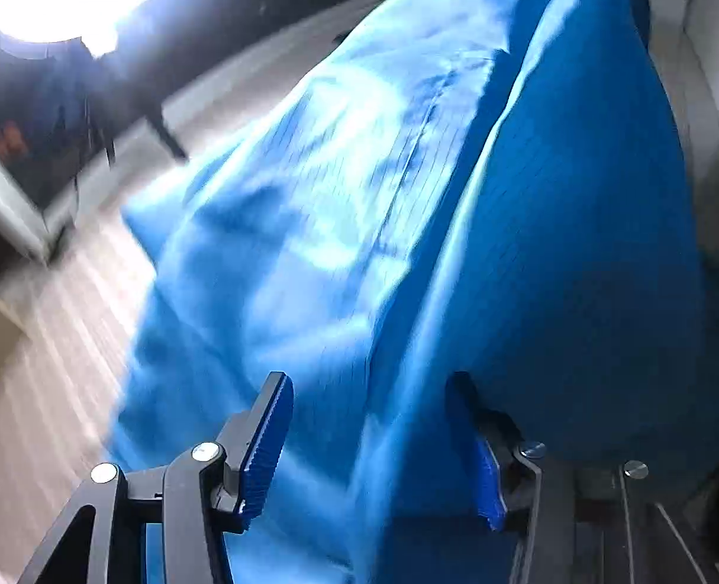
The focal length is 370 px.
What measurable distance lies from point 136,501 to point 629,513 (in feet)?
0.332

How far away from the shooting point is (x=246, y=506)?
0.065m

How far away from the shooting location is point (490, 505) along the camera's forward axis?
0.220 feet

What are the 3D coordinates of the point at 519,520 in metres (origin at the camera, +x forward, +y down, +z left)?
(0.060, 0.048, -0.033)

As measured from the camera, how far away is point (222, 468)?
72 millimetres

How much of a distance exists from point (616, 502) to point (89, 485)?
4.42 inches

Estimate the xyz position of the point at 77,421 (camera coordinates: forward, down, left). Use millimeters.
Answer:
(290, 143, 306)

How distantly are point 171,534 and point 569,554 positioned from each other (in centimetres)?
6.8

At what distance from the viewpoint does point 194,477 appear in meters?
0.065

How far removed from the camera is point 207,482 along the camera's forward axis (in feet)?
0.218

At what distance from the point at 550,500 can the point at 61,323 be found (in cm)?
52.5

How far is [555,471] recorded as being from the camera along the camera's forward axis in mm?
62

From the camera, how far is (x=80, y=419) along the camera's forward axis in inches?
11.44

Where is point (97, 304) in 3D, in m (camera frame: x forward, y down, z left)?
(0.364, 0.018, 0.322)

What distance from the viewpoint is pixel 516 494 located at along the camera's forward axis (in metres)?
0.064

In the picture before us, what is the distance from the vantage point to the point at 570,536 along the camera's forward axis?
4.5cm

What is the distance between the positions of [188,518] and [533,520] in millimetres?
63

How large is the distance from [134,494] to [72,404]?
14.63 inches
